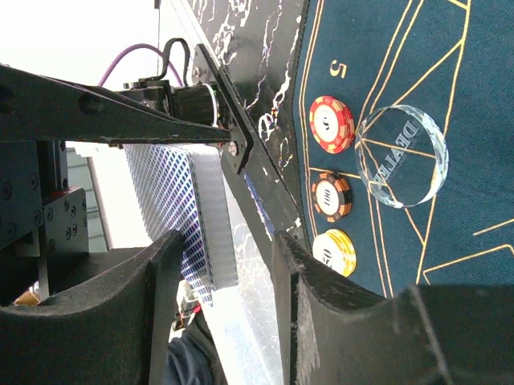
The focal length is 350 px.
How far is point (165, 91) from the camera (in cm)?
41.6
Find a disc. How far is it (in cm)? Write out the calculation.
Position in the image: (332, 122)
Edges: (322, 96), (341, 151)
Span in pixels = √((341 - 322)² + (151 - 96)²) = 58 px
Real span ≈ 4.3 cm
Distance = focal length · real span / span in pixels = 350 · 4.3 / 58 = 25.9 cm
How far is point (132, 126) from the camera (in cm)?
14.4
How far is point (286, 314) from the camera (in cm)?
10.1
